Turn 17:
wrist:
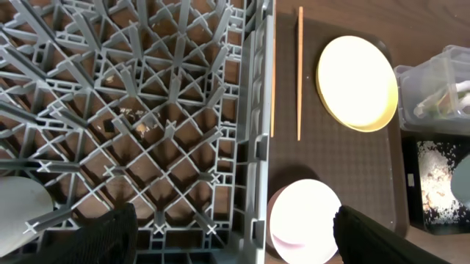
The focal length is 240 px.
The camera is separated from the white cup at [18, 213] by twenty-two centimetres.
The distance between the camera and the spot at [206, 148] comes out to thirty-four centimetres.
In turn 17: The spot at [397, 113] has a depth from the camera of forty-eight centimetres.
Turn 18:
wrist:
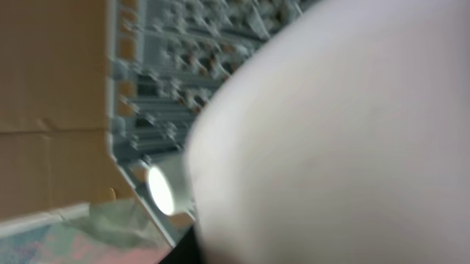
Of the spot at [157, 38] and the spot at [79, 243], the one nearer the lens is the spot at [157, 38].
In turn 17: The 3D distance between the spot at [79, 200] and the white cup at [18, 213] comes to seven centimetres.
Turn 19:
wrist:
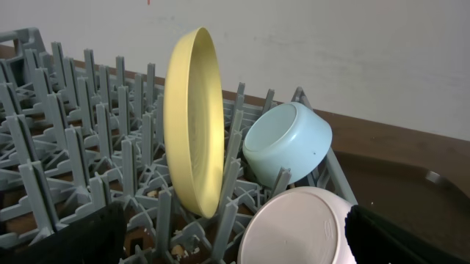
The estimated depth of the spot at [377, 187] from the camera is forty centimetres.
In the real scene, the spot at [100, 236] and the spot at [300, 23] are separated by fifty-six centimetres, point to point.
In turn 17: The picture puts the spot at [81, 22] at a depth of twenty-six centimetres.
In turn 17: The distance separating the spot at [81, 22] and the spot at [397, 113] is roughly fifty-four centimetres.
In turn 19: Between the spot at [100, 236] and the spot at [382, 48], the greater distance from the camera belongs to the spot at [382, 48].
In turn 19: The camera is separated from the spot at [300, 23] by fifty-three centimetres.
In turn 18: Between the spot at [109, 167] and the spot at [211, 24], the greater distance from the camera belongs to the spot at [109, 167].
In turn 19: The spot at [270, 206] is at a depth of nineteen centimetres.
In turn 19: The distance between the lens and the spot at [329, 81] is sixty centimetres.
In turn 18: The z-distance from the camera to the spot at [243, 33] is twenty-seven centimetres.
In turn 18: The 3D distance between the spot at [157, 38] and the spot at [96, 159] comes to thirty-six centimetres.
